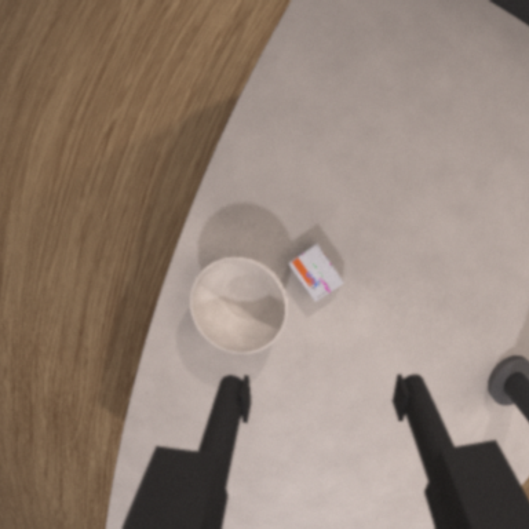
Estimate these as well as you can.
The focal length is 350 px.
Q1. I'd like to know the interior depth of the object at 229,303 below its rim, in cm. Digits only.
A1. 5.3

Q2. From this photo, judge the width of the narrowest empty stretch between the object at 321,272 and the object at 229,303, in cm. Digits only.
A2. 2.3

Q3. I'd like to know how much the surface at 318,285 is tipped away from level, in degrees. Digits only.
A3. 0

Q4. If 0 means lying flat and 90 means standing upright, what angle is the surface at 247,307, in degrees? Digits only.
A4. 0

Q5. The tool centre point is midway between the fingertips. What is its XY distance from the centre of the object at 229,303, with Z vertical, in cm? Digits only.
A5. 12.6

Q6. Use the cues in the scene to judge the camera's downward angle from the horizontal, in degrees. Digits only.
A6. 76

